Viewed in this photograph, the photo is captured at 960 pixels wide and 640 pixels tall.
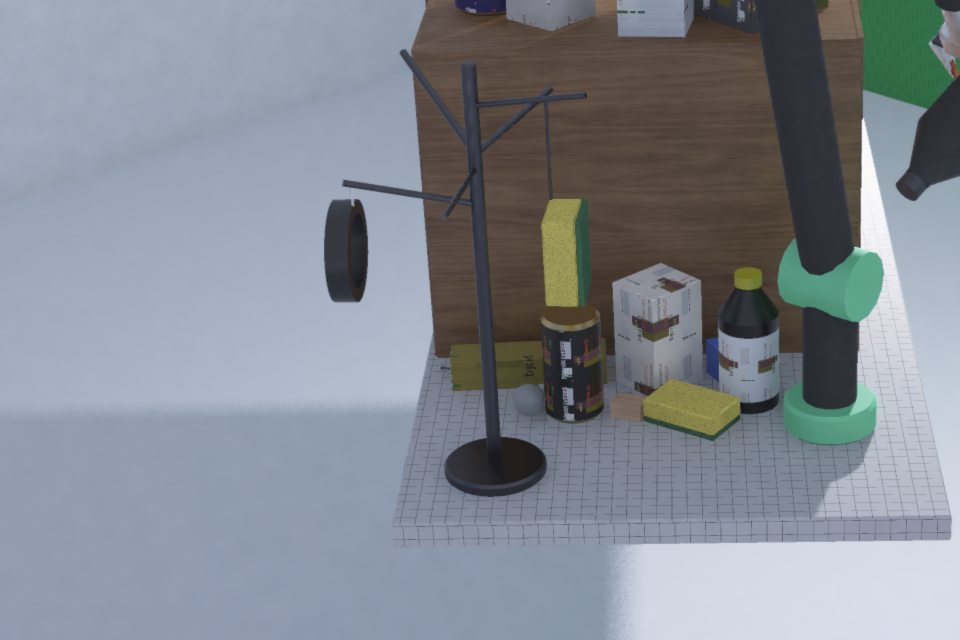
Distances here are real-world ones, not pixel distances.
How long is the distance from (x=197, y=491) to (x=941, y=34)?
2.19m

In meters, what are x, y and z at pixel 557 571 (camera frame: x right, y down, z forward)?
(0.138, 0.447, 3.920)

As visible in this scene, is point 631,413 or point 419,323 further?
point 419,323

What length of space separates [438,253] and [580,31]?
0.31 metres

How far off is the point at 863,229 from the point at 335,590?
55.62 inches

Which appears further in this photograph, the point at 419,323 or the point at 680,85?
the point at 419,323

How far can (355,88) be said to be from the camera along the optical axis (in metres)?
6.25

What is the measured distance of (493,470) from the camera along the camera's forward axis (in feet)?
7.70

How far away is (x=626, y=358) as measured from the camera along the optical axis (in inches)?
98.82

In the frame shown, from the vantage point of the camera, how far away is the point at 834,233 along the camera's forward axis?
2271mm

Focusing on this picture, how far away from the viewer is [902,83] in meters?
5.86

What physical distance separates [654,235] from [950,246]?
2668mm

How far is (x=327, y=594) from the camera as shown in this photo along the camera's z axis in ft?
12.79

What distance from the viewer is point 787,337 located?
256.8 cm

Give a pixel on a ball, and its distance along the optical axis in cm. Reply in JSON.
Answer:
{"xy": [528, 399], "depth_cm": 245.8}

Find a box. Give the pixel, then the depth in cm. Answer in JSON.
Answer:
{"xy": [657, 328], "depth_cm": 245.6}

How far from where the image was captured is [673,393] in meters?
2.44

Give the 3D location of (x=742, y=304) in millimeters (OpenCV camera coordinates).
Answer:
(287, -17, 2406)

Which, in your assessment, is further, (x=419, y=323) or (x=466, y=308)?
(x=419, y=323)
